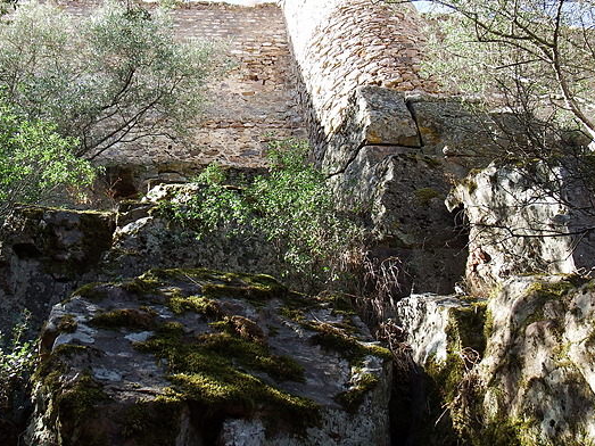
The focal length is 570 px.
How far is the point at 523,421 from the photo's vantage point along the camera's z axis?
2106 millimetres

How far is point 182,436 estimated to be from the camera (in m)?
2.14

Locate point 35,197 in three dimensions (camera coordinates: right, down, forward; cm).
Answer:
(-233, -23, 496)

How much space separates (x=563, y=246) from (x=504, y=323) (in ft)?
3.53

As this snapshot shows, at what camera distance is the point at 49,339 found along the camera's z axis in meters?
2.48

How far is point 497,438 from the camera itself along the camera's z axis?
218 cm

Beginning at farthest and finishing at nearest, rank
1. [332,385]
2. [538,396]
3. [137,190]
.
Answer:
[137,190]
[332,385]
[538,396]

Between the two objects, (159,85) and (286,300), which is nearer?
(286,300)

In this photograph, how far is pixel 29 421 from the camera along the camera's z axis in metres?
2.39

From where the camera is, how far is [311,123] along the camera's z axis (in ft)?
25.3

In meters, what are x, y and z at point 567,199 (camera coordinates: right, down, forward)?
(1.53, -0.14, 3.26)

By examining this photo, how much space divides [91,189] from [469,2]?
16.1 feet

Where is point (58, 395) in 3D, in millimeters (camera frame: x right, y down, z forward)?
(-892, 639, 2139)

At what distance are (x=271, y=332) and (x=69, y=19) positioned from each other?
950cm

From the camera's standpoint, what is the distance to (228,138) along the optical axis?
9.47 metres

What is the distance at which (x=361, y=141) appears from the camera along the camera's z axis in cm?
508

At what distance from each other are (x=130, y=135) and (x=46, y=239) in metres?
5.55

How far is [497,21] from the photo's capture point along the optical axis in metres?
5.28

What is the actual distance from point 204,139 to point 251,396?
742 cm

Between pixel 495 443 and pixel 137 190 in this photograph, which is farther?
pixel 137 190

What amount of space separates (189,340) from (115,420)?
607 millimetres

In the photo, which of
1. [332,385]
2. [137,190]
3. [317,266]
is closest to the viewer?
[332,385]

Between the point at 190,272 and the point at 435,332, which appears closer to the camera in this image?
the point at 435,332
